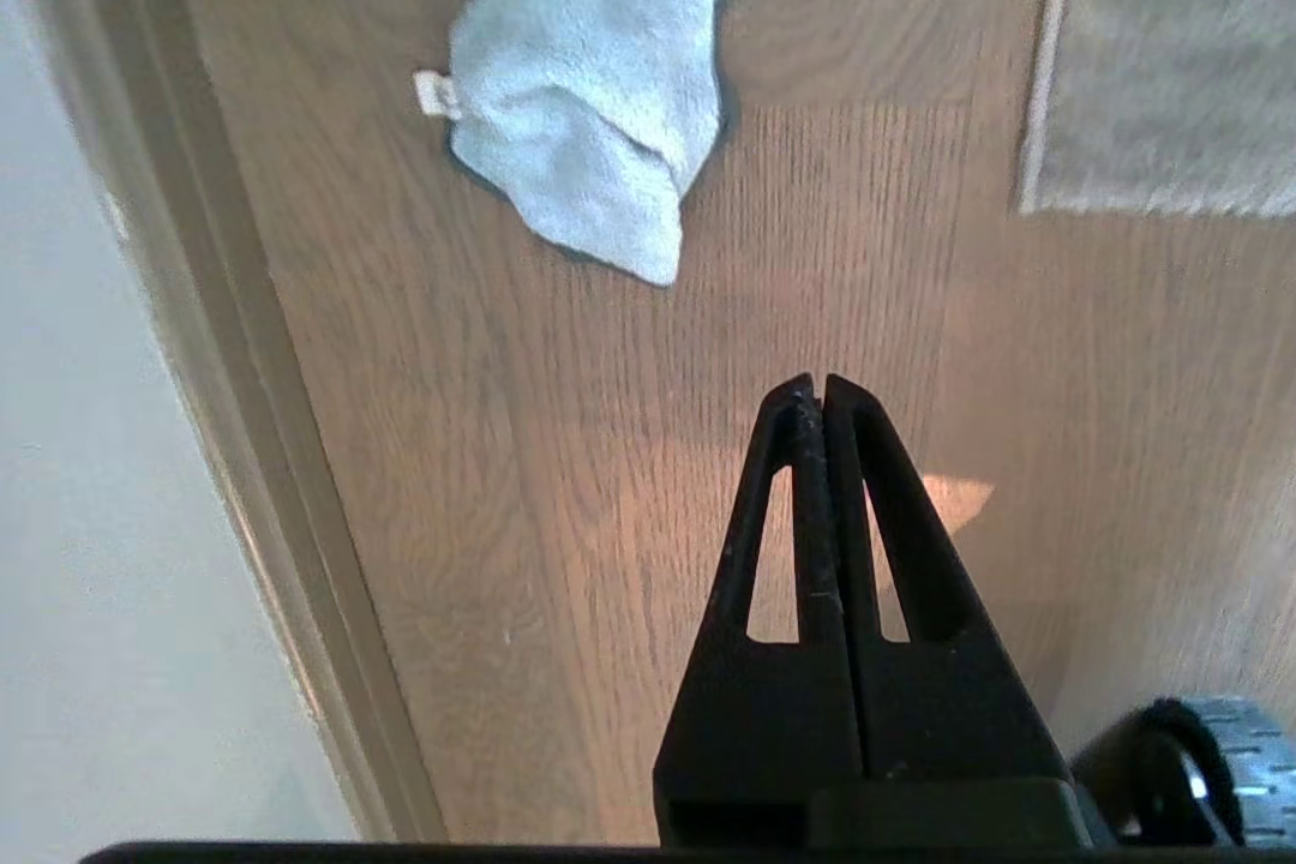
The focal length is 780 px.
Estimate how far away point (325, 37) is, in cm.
36.4
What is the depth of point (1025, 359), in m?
0.46
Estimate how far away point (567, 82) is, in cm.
31.3
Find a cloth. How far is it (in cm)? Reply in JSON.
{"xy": [589, 127], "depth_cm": 32.8}
